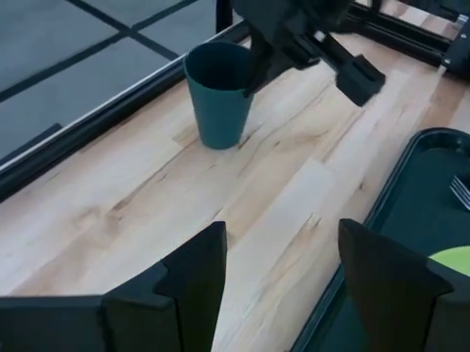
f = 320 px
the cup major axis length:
124 mm
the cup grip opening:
60 mm
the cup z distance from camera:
320 mm
